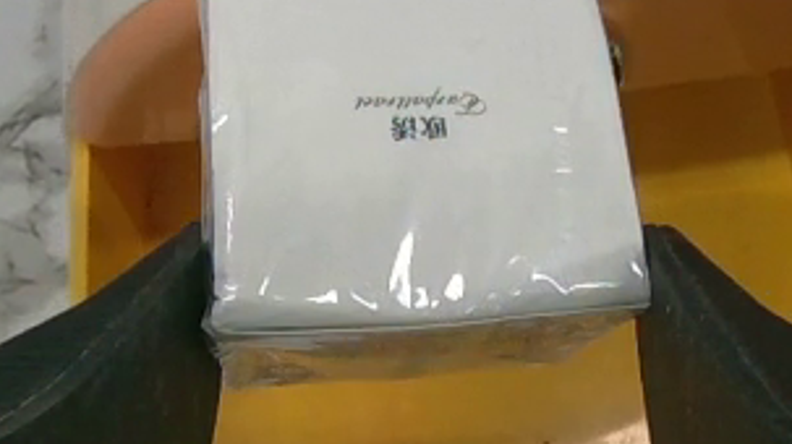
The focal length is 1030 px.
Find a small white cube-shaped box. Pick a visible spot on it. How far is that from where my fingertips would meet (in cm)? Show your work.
Where the fingertips would meet: at (435, 249), depth ≈ 14.9 cm
Small white cube-shaped box: at (416, 165), depth ≈ 13.5 cm
Forward = object depth - fingertip depth = 13.5 - 14.9 = -1.4 cm
Right of the fingertips ≈ -0.2 cm
Down from the fingertips ≈ -1.3 cm
Distance = √(forward² + right² + down²) = √((-1.4)² + (-0.2)² + (-1.3)²) = 1.9 cm
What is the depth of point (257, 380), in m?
0.145
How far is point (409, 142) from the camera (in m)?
0.136
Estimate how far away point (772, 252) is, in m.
0.325
